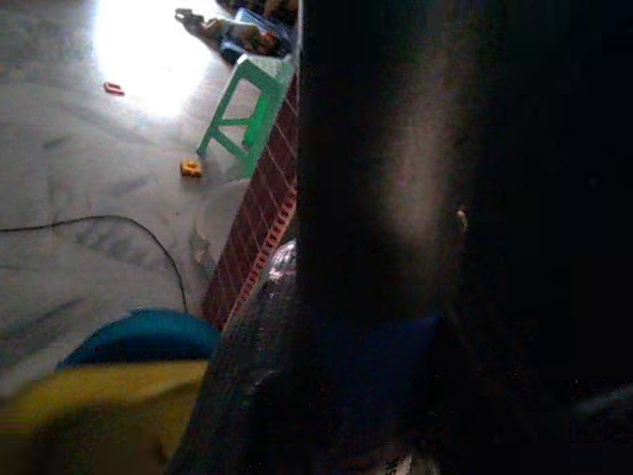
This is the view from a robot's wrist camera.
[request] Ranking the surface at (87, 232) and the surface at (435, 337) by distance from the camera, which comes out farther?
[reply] surface at (87, 232)
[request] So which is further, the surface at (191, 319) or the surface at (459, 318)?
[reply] surface at (191, 319)
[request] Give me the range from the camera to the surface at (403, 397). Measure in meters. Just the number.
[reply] 0.063
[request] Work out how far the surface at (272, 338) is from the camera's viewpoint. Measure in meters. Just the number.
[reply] 0.061
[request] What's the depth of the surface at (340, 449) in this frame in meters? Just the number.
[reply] 0.061
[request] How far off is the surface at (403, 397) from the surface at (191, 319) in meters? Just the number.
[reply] 0.713
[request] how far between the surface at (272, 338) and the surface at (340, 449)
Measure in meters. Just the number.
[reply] 0.020
